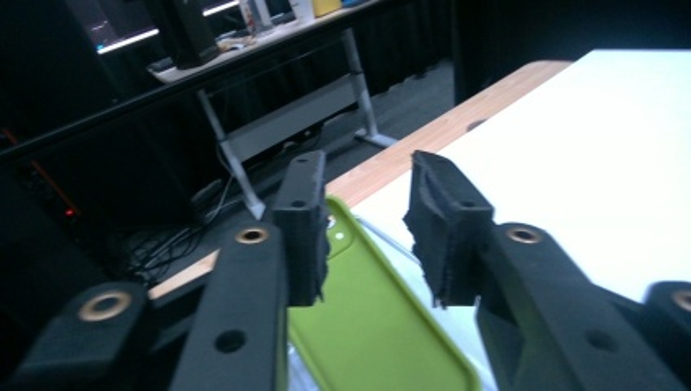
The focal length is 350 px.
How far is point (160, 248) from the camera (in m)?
1.671
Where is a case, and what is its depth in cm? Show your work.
Pixel: (375, 326)
Endpoints: (310, 368), (410, 289)
Size in pixels = sqrt((410 - 310)^2 + (368 - 289)^2) = 127 px
Actual size ≈ 7.1 cm
Depth = focal length * actual size / size in pixels = 350 * 7.1 / 127 = 19.6 cm
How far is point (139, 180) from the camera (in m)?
1.391
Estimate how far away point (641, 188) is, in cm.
29.4
